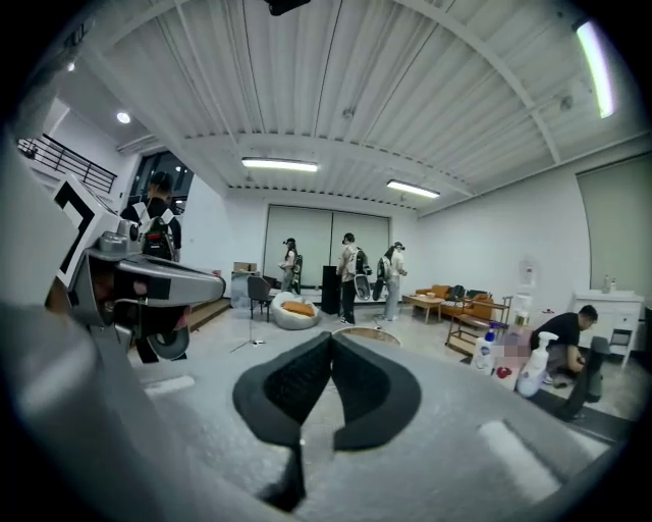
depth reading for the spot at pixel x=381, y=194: 3.73 m
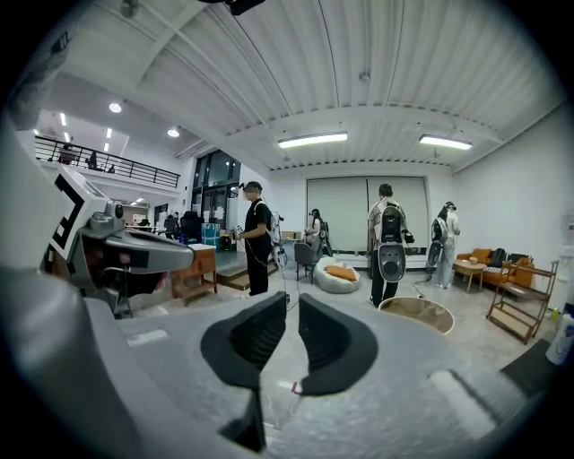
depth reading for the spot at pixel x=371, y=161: 3.23 m
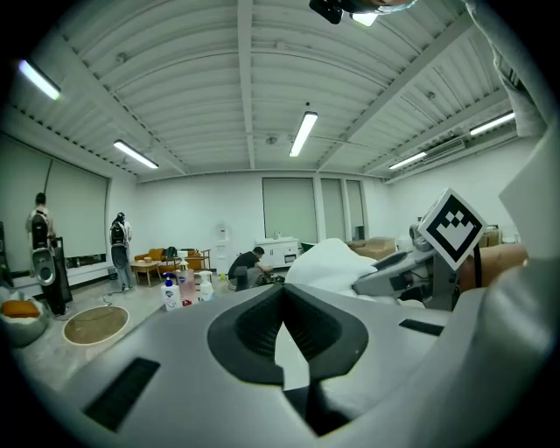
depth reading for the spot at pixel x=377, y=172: 4.09 m
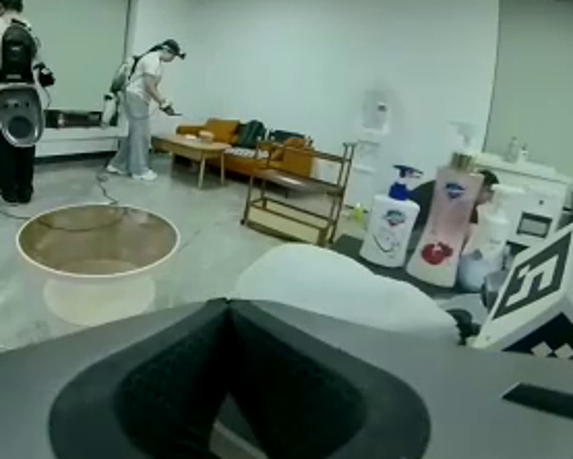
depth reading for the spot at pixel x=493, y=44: 2.63 m
